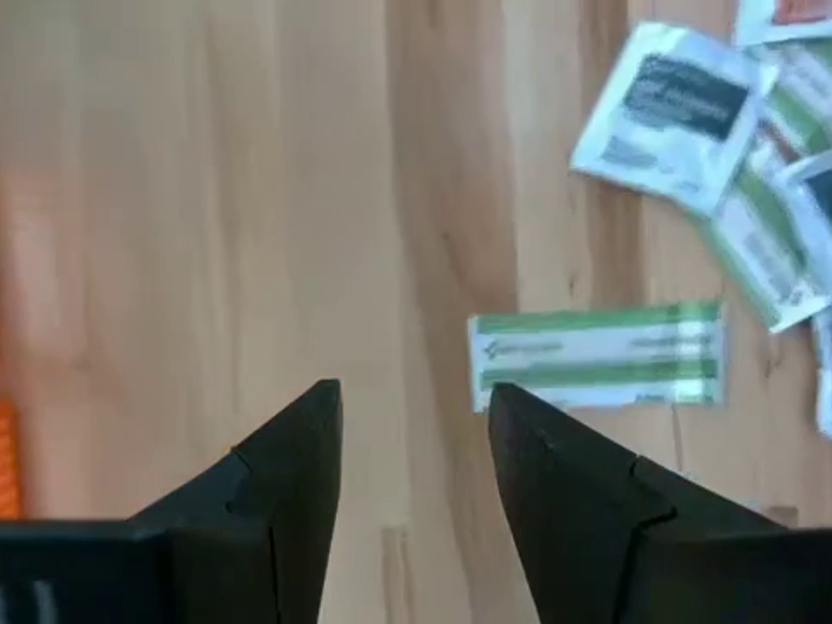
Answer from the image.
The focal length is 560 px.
Q: The packet at (671, 129): how wide? Use cm. A rough figure will do.
A: about 5 cm
Q: Depth of the packet at (671, 129) from the viewer? Use cm. A rough figure will do.
A: about 19 cm
